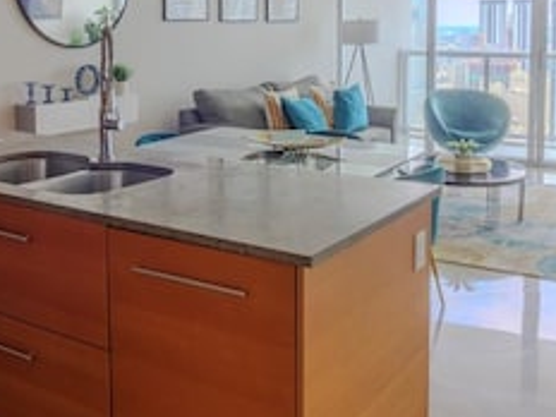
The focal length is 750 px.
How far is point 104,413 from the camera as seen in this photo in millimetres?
2136

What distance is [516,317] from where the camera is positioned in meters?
3.50

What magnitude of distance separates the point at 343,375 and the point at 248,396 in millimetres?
236

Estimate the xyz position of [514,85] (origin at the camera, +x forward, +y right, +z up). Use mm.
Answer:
(7151, 2285, 1205)

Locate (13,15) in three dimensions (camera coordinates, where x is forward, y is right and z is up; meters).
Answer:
(4.25, -1.52, 1.11)

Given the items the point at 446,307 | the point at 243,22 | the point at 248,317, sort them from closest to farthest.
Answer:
the point at 248,317 < the point at 446,307 < the point at 243,22

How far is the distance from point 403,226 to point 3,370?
4.18ft

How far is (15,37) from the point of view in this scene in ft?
14.1

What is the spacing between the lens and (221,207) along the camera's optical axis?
2.04m

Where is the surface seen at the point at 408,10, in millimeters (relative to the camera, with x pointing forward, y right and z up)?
(7592, 1358, 2061)

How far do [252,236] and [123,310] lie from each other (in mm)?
453

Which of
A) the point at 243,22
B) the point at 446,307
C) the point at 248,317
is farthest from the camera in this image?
the point at 243,22

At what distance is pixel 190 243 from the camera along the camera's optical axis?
1821 mm

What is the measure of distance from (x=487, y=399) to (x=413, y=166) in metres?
1.47

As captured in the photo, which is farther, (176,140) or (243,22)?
(243,22)

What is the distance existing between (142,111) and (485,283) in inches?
104

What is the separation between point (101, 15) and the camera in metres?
4.79

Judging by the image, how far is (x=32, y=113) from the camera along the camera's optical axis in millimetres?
4280

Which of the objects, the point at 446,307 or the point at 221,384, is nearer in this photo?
the point at 221,384

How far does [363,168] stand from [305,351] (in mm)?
2171

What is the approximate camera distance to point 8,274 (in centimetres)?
226

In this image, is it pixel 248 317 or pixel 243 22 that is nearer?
pixel 248 317

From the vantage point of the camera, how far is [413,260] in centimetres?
217
